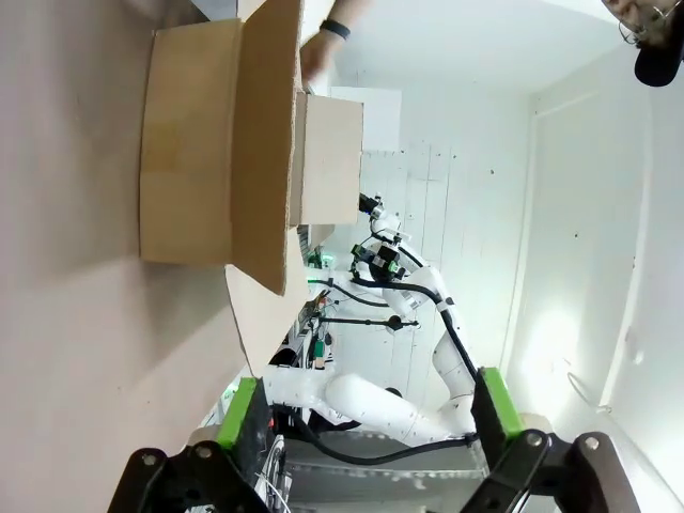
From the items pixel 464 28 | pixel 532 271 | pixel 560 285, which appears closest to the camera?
pixel 464 28

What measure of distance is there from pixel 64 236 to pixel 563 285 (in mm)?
2806

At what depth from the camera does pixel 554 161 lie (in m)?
2.57

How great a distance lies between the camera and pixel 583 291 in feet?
7.08

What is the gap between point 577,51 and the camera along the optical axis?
1.83m

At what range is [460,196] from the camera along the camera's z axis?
3169 mm

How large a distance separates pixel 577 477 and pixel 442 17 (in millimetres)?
2286

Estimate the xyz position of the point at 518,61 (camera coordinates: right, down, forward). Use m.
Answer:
(1.218, -1.381, 2.230)

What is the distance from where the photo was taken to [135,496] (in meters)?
0.08

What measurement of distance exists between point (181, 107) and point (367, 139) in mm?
1968

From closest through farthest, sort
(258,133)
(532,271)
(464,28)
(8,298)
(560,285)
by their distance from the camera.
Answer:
(8,298)
(258,133)
(464,28)
(560,285)
(532,271)

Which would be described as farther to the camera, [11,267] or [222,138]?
[222,138]

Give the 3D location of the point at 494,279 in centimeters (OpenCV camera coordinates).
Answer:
(134.1, 15.1, 323.9)

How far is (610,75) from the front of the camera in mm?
1712

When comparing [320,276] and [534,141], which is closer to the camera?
[320,276]

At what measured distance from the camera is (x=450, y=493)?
2656 mm

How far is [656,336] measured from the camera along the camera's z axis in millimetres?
1423

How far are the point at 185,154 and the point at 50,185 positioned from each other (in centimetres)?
14.0

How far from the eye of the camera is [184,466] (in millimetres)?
94

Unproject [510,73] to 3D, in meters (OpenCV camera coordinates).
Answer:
(1.256, -1.409, 2.470)

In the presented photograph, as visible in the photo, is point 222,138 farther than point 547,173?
No

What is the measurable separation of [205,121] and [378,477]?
10.434 feet

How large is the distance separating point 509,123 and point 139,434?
338.1 cm
